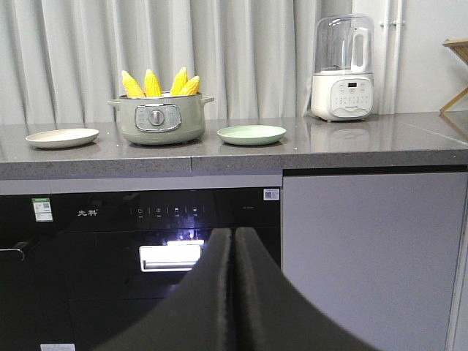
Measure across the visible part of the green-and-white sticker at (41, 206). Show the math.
Actual span ≈ 6.3 cm
Edge pixels: (40, 197), (44, 220)
Span in pixels = √((44 - 40)² + (220 - 197)²) = 23 px
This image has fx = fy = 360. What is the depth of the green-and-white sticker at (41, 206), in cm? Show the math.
Distance from the camera = focal length · actual span / span in pixels = 360 · 6.3 / 23 = 98.6 cm
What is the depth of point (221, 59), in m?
1.44
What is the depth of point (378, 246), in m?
0.97
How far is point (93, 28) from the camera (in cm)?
142.8
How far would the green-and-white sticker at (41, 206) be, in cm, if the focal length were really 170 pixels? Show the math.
Distance from the camera = focal length · actual span / span in pixels = 170 · 6.3 / 23 = 46.6 cm
